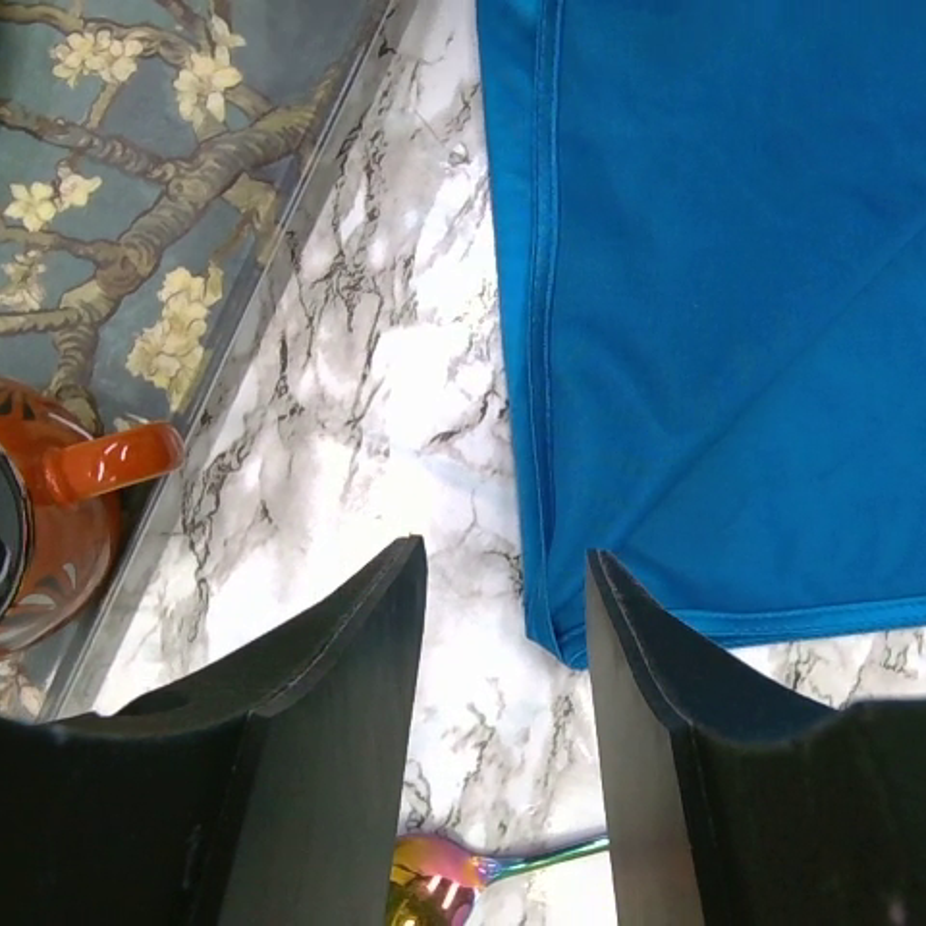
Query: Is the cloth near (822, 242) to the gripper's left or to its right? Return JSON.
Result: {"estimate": "right"}
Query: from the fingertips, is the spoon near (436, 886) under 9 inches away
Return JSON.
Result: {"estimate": true}
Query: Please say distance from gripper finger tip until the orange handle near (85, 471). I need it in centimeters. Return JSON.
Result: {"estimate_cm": 11.1}
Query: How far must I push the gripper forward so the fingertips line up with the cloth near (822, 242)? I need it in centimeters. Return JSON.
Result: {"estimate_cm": 14.0}
